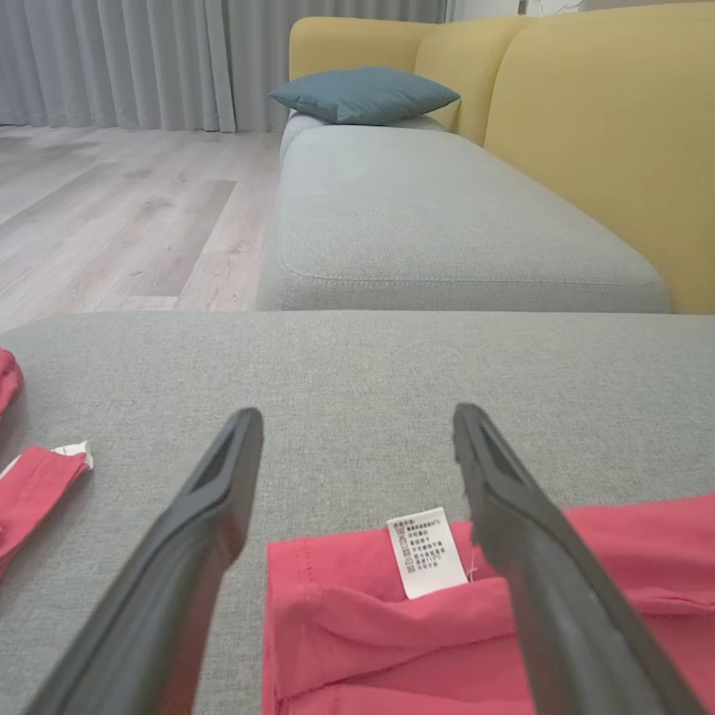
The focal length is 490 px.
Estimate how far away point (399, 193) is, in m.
0.80
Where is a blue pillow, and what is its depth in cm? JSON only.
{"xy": [364, 94], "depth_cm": 152.4}
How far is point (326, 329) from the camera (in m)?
0.42
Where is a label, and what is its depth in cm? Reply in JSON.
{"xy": [427, 552], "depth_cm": 20.0}
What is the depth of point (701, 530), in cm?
21.3
